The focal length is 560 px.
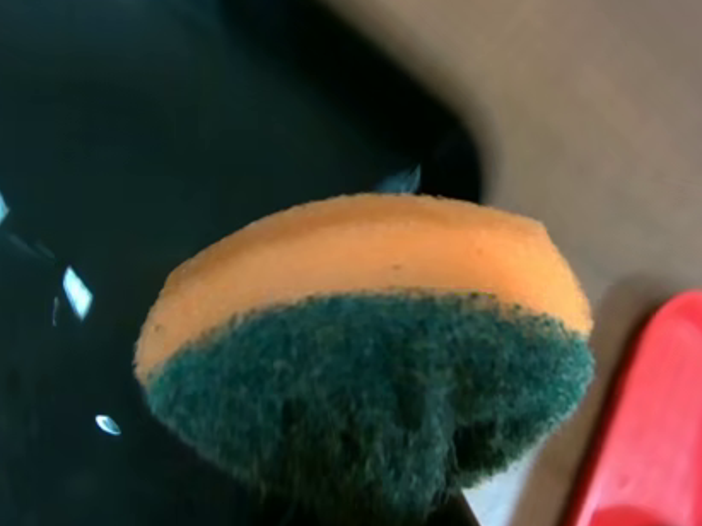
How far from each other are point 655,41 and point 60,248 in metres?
0.31

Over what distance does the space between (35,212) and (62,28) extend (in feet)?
0.18

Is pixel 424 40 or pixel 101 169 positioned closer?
pixel 101 169

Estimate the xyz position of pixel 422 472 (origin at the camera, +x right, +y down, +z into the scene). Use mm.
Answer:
(9, 26, 69)

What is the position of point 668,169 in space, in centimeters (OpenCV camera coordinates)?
(17.9, -5.2, 30.0)

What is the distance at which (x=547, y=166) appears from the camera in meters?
0.26

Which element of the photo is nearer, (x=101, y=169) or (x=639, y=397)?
(x=101, y=169)

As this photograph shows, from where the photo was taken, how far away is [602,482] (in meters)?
0.26

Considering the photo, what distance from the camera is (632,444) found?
0.895 ft

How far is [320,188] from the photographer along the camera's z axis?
20.3 cm

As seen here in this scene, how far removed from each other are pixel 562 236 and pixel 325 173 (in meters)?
0.13

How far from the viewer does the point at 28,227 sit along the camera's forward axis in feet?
0.53

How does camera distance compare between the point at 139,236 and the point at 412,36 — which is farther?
the point at 412,36

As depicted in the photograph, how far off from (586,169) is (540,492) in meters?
0.16

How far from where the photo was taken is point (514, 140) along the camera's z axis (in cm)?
25.1

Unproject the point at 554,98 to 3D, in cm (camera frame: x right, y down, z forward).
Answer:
(9.9, -8.0, 26.3)

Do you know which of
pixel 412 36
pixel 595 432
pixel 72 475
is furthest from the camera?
pixel 595 432

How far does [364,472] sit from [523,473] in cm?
20.1

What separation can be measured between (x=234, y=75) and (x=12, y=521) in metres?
0.15

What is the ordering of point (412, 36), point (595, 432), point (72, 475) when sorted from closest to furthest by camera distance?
point (72, 475)
point (412, 36)
point (595, 432)

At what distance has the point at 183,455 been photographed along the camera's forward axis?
0.18 m

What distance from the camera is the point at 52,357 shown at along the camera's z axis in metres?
0.16

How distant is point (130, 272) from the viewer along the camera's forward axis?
17.4 centimetres
